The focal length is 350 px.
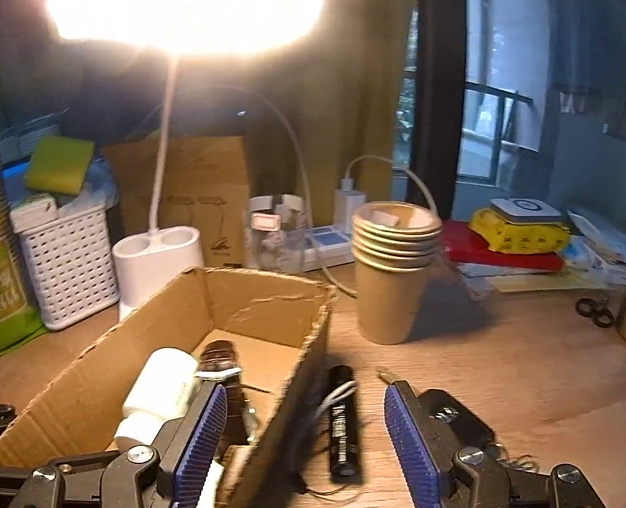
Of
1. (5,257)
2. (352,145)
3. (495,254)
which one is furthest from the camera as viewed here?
(352,145)

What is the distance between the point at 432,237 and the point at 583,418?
0.671 ft

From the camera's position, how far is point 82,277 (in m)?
0.30

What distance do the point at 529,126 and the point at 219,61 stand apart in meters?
2.19

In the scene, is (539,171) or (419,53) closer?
(419,53)

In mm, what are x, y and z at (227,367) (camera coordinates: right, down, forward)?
(-47, 61, 178)

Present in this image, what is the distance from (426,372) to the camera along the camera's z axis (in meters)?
0.27

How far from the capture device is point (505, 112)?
1.93 meters

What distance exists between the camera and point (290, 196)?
0.35 meters

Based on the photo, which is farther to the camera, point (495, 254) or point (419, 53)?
point (419, 53)

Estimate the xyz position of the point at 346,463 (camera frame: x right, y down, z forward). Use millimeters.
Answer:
(20, 120, 175)

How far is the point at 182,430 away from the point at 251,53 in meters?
0.41

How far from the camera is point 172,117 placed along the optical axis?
15.82 inches

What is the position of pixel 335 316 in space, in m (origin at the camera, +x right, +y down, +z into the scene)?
(0.022, 0.061, 0.339)

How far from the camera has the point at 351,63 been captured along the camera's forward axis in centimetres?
39.6

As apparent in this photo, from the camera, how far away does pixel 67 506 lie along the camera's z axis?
0.05 m

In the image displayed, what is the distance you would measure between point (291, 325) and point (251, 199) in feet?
0.45

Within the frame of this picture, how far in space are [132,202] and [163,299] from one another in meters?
0.17

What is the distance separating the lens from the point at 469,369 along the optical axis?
266mm

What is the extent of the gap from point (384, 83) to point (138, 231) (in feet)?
1.14

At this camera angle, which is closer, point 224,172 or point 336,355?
point 336,355

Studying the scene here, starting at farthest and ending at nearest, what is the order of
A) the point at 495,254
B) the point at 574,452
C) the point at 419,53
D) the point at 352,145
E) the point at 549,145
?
1. the point at 549,145
2. the point at 419,53
3. the point at 352,145
4. the point at 495,254
5. the point at 574,452

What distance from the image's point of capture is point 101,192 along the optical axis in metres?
0.32
